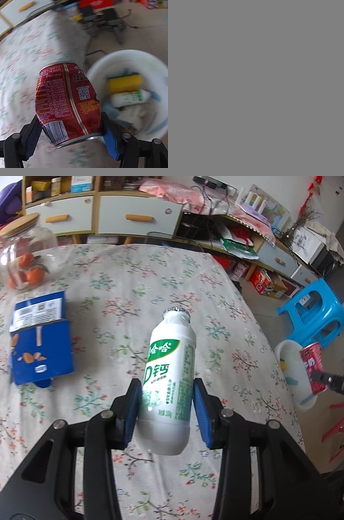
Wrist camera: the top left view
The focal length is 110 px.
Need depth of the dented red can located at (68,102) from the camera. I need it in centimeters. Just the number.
10.3
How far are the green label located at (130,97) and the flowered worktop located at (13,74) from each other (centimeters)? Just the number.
32.0
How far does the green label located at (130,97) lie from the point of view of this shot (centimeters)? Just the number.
25.0
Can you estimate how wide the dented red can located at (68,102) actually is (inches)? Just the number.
2.5
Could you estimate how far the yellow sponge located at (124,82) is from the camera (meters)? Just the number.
0.249
